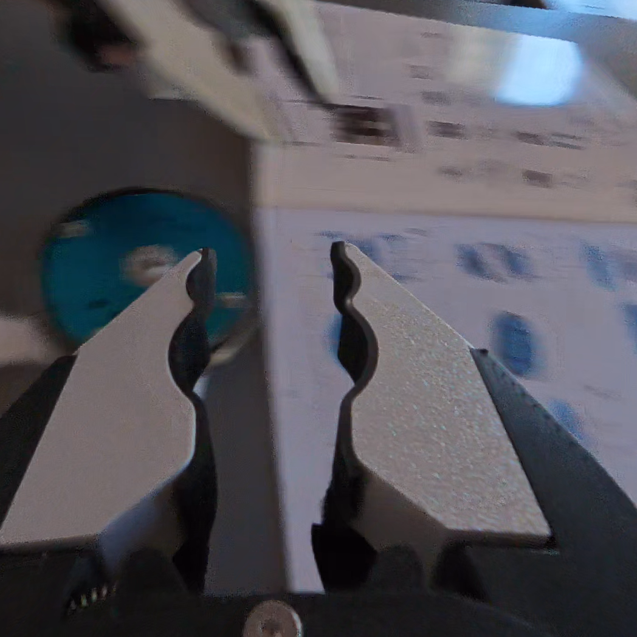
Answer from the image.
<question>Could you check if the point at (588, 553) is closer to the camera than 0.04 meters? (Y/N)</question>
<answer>N</answer>
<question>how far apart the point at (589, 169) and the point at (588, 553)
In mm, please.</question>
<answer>approximately 323 millimeters</answer>
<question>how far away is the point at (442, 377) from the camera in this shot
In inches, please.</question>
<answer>approximately 3.6 inches</answer>
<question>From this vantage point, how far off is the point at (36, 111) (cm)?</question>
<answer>approximately 24.7 centimeters</answer>
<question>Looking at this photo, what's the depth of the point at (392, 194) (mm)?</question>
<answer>approximately 284 millimeters</answer>
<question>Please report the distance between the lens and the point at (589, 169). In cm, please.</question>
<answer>approximately 32.8 centimeters</answer>
